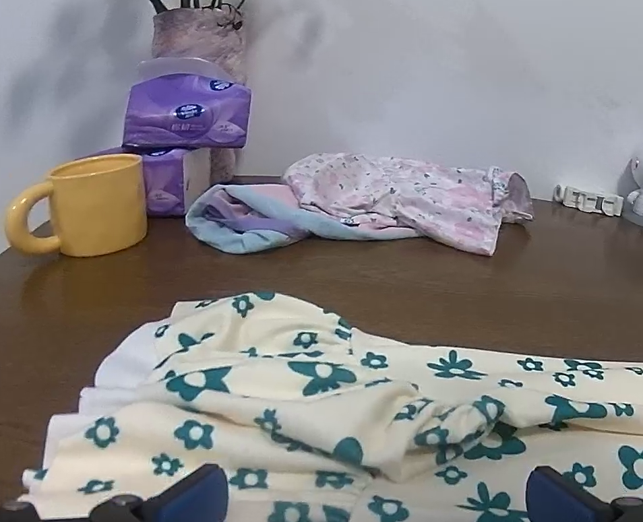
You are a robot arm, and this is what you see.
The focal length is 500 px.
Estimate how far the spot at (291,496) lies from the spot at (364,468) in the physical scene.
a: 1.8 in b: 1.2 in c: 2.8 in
b
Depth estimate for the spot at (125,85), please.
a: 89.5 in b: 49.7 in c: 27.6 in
c
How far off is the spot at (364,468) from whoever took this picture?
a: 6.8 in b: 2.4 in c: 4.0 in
a
